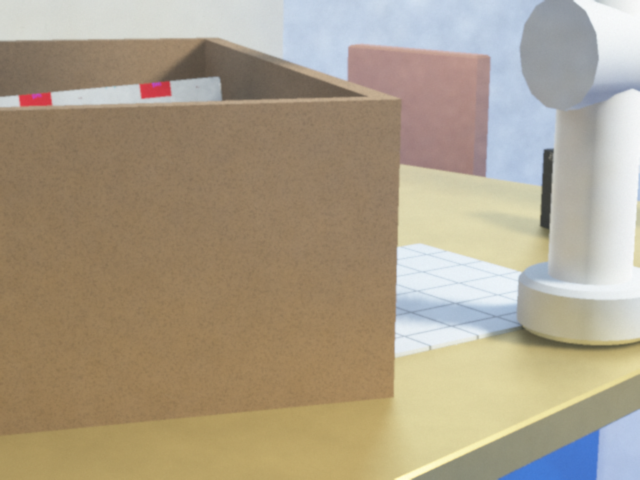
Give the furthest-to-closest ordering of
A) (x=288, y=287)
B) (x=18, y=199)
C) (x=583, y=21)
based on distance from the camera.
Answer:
(x=583, y=21) > (x=288, y=287) > (x=18, y=199)

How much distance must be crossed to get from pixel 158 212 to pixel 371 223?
4.70 inches

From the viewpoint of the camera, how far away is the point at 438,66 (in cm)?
231.3

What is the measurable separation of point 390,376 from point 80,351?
177 millimetres

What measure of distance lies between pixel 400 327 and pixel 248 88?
0.209 meters

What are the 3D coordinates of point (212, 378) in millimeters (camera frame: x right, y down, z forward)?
(-58, 75, 778)

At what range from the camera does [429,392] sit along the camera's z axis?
82.5 cm

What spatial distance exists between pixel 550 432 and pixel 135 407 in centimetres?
23.0

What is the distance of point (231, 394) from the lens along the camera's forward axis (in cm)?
78.4

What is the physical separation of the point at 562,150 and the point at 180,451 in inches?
13.18

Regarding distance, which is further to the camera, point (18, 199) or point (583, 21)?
point (583, 21)

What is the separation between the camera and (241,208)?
76.3cm

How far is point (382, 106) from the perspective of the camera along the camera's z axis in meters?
0.776

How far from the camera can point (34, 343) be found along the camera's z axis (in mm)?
743

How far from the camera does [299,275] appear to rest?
78.1 centimetres

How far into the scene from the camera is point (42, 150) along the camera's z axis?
72.3 centimetres

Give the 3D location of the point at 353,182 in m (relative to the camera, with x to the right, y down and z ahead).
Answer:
(0.018, -0.031, 0.780)

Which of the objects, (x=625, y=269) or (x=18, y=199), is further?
(x=625, y=269)

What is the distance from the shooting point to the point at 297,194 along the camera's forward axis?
771 millimetres

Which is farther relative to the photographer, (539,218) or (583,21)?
(539,218)

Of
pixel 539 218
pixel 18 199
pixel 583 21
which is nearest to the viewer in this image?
pixel 18 199

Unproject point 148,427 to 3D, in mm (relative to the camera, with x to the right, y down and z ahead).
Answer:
(-91, 100, 763)

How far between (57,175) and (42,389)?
0.372ft
